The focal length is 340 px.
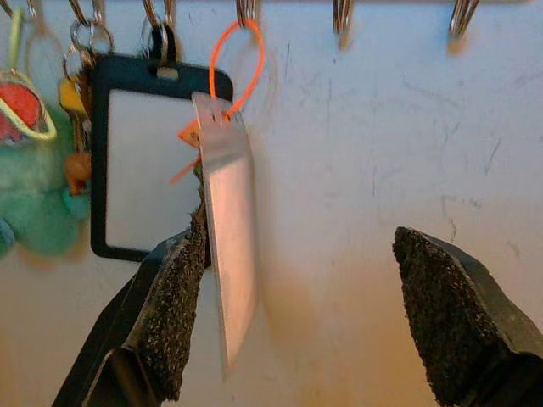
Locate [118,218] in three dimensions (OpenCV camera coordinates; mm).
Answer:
(-76, 9, 169)

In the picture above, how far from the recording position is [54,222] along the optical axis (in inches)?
7.05

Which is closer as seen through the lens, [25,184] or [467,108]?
[467,108]

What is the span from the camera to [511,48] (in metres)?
0.12

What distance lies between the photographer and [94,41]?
165mm

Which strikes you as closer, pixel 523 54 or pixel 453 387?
pixel 453 387

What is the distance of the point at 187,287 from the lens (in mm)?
90

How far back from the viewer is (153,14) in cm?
14.8

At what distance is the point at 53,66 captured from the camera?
179mm

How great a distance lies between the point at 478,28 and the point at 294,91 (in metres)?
0.07

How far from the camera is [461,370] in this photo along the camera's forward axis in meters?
0.07

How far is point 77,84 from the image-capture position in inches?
6.37

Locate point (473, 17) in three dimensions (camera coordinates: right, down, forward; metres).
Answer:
(0.073, -0.066, 0.124)

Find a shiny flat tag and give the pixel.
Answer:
(229, 247)

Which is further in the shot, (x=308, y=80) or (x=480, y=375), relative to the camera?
(x=308, y=80)

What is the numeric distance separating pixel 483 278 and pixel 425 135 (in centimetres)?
7.7

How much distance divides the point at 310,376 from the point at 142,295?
0.452 ft

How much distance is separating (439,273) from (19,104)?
0.17 metres
